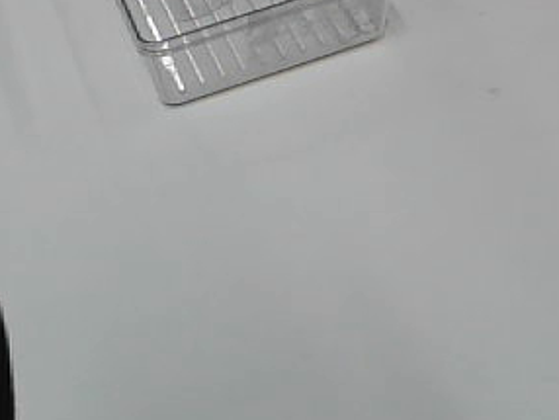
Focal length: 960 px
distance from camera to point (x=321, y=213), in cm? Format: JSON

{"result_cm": 43.2}

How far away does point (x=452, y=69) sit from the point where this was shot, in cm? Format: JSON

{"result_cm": 47.9}

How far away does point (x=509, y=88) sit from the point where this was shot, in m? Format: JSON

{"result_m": 0.469}

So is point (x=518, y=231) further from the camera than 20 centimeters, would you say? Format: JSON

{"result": true}

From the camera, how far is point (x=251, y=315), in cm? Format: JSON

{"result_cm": 40.4}

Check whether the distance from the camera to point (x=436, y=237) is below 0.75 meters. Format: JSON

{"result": true}

